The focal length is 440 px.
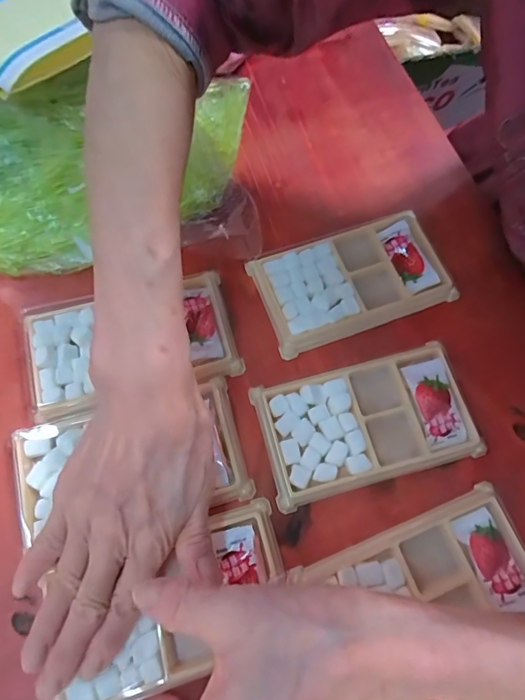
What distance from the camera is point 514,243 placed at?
30.3 centimetres

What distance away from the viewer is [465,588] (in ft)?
0.82

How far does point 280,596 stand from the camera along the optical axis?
0.615 feet

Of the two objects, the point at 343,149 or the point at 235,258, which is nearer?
the point at 235,258

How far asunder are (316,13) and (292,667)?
0.30 metres

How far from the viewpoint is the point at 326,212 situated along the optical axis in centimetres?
35.6

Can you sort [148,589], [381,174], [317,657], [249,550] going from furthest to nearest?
[381,174], [249,550], [148,589], [317,657]

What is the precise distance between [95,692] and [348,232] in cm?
32.1

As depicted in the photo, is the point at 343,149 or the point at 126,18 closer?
the point at 126,18

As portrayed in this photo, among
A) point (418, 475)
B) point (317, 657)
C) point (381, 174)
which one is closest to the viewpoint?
point (317, 657)

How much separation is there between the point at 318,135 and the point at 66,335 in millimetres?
264

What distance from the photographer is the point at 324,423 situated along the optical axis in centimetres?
28.5

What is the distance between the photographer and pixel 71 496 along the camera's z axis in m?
0.23

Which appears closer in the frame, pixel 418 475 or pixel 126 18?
pixel 126 18

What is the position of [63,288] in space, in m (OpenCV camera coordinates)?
(-0.141, -0.044, 0.314)

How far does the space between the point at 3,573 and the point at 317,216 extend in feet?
1.05

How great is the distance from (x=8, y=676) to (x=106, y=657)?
0.06 meters

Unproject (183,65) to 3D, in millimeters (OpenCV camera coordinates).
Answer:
(-39, -140, 219)

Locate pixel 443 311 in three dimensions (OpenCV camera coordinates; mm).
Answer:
(132, -28, 324)

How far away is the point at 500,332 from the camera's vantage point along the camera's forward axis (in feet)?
1.05

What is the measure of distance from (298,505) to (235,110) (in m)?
0.31

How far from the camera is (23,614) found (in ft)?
0.82

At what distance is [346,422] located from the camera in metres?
0.28
